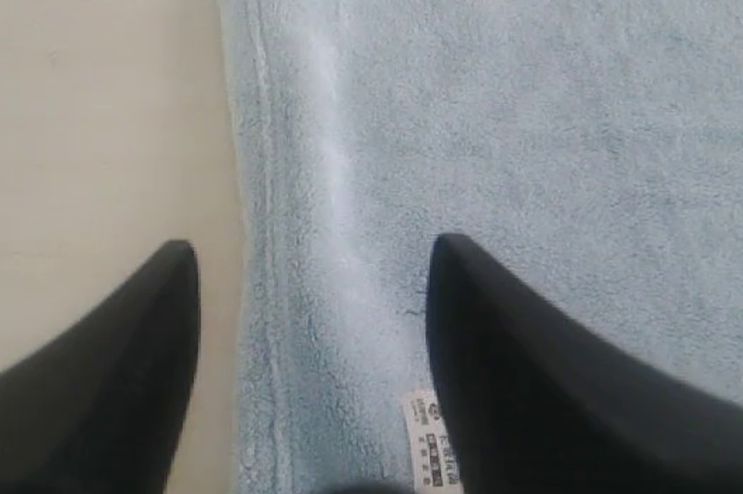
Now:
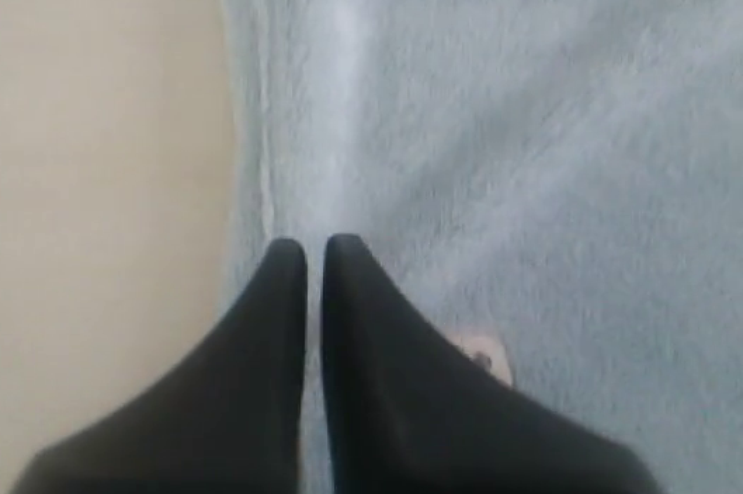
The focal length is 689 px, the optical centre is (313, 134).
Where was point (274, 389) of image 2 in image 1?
on the gripper
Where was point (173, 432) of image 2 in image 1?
on the gripper
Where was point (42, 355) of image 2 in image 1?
hidden
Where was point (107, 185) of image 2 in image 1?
[79, 295]
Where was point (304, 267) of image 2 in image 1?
on the gripper
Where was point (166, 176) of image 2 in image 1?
hidden
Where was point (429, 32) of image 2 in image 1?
[333, 196]
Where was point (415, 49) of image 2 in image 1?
[323, 207]
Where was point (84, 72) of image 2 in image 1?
[73, 205]
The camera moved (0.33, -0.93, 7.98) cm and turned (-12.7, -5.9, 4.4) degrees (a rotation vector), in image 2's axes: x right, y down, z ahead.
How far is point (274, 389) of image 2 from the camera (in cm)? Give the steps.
In image 1: it moves with the camera, so can't triangulate
Depth by eye ≈ 7.0 cm
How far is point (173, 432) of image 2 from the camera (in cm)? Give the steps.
In image 1: it moves with the camera, so can't triangulate
Depth by eye ≈ 6.0 cm
